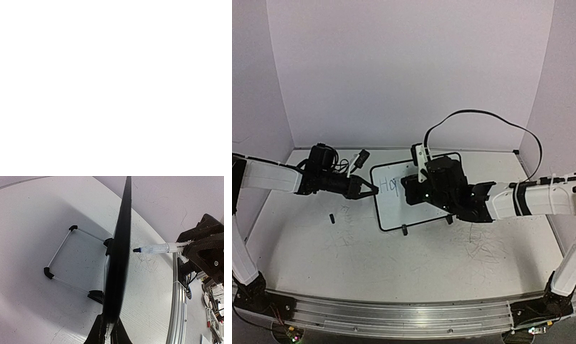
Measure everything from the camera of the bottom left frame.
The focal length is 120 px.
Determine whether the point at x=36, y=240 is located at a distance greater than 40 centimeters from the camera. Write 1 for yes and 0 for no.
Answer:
0
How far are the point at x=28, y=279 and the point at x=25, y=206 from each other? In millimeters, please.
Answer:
About 216 millimeters.
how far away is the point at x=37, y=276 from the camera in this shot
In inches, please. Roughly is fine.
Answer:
Maybe 8 inches.
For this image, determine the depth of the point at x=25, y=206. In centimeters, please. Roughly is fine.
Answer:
Roughly 26 centimeters.
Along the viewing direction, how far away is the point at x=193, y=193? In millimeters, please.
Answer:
Close to 465 millimeters.
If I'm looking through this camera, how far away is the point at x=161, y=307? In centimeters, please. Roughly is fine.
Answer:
About 35 centimeters.
